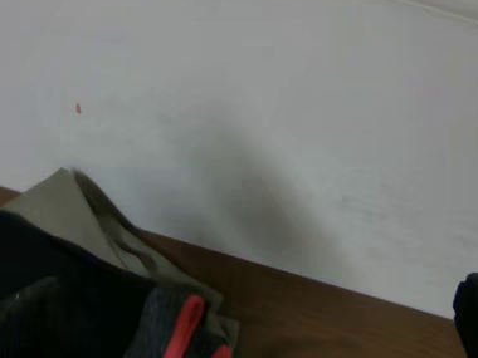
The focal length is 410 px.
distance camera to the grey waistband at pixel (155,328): 31.8 cm
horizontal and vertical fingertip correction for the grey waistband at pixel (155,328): left by 8.5 cm; down by 19.1 cm
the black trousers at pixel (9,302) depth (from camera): 7.6 cm
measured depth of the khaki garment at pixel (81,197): 39.7 cm
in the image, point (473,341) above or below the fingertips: below
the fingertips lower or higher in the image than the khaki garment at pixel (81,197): lower
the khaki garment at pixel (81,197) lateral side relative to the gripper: left
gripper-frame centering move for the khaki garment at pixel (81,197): left by 17.9 cm; down by 14.2 cm
